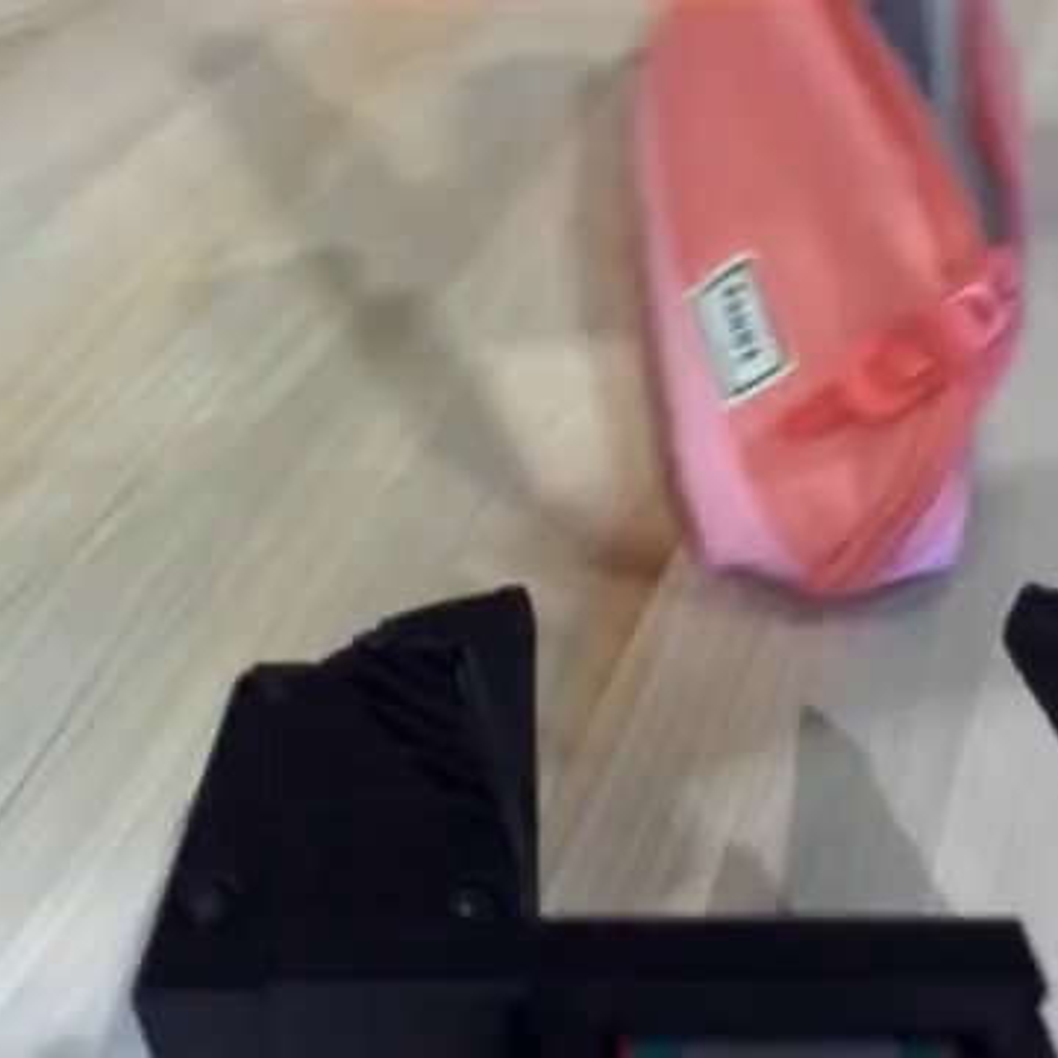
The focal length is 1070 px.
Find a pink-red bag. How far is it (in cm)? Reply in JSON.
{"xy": [830, 160], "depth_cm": 24.1}
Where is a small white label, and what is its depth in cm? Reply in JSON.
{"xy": [733, 318], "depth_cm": 25.9}
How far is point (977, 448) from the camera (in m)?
0.34
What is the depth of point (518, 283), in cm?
31.3
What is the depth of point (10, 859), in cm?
20.4
